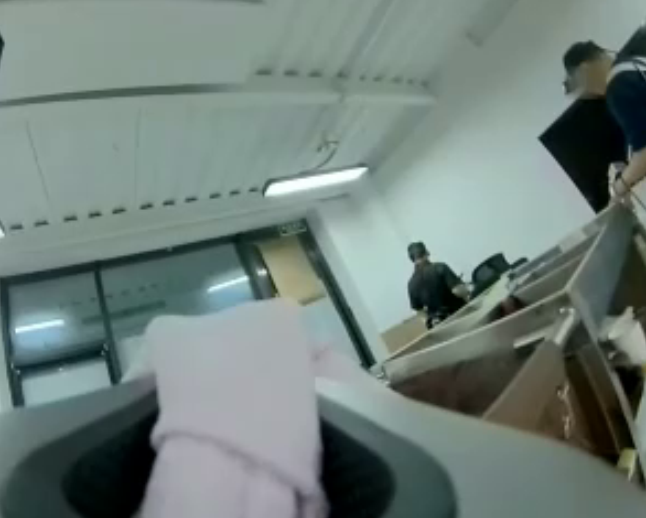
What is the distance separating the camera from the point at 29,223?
7.236 ft

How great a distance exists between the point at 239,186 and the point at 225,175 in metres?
0.30

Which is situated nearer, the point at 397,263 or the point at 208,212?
the point at 208,212

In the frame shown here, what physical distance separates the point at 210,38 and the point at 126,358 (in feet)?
9.19

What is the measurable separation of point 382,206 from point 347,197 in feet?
1.53

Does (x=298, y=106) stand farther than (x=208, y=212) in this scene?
No

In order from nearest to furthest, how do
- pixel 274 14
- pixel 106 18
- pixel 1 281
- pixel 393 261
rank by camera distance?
pixel 106 18
pixel 274 14
pixel 1 281
pixel 393 261

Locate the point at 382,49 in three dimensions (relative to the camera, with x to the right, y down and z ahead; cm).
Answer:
(58.1, -172.1, 252.5)

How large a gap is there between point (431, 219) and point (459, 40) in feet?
6.31

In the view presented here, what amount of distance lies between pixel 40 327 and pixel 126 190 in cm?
158.8

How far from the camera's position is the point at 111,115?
5.739 feet

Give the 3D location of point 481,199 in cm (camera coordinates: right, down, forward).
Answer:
(163.9, -55.9, 339.0)

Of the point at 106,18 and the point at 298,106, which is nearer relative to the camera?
the point at 106,18

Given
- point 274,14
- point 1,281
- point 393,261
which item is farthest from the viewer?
point 393,261

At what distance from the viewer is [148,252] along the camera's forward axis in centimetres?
323.7

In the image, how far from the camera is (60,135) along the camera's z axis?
1.64 m

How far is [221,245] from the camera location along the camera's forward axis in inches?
145.23

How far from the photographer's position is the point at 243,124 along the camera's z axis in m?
2.52

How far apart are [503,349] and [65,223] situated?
3.28 metres

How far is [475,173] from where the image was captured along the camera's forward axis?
3.35m

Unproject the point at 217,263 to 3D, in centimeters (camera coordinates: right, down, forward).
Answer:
(-115.8, 7.0, 358.5)

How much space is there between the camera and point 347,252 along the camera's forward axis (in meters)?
3.99

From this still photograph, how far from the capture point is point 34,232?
7.467 feet
